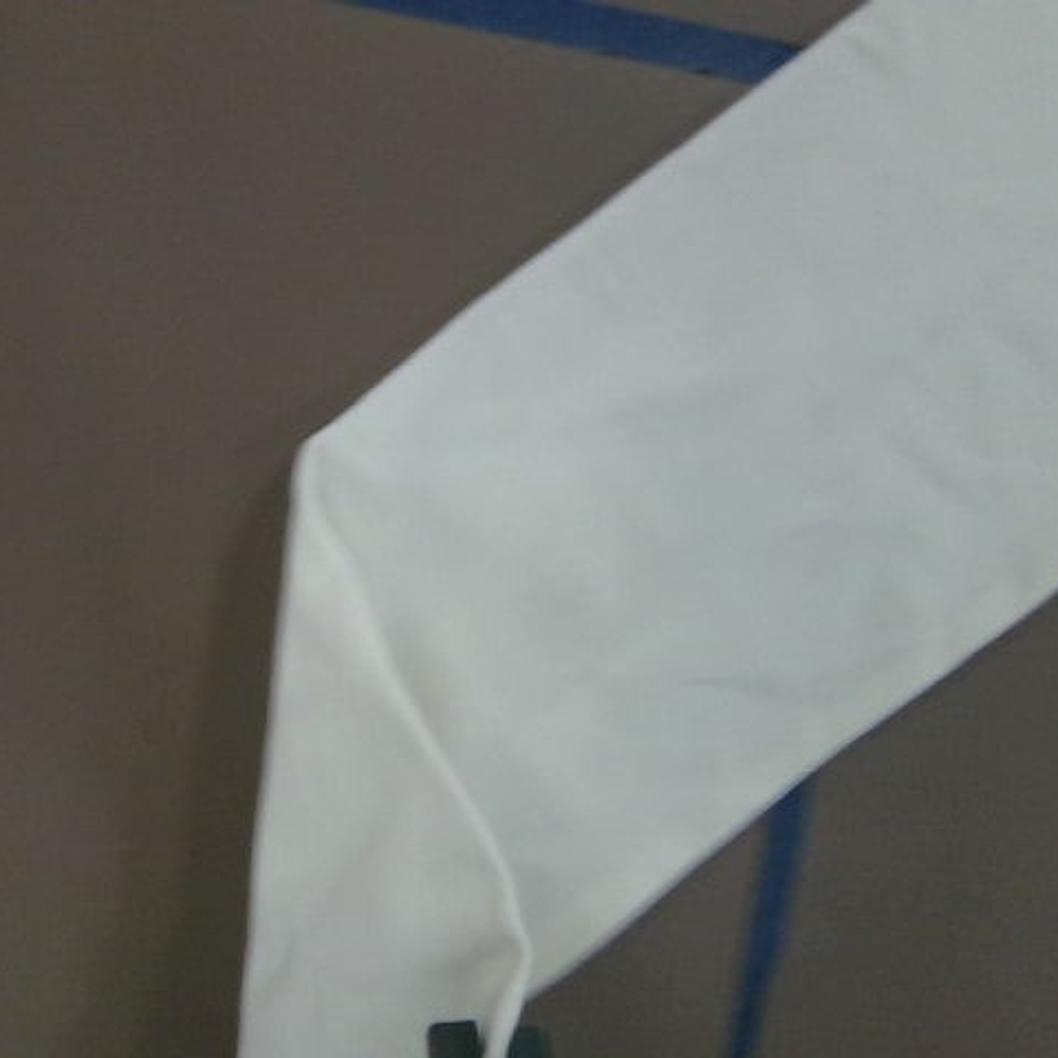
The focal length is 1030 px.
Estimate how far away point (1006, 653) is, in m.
0.23
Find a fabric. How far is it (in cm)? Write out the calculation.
Location: (774, 441)
Opposite edges: (487, 296), (853, 737)
Apparent span = sqrt((853 - 487)**2 + (737 - 296)**2) = 573 px
Real span ~ 12.4 cm
Depth = focal length * real span / apparent span = 1030 * 12.4 / 573 = 22.3 cm
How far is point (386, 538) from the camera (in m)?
0.20
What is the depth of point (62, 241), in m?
0.19
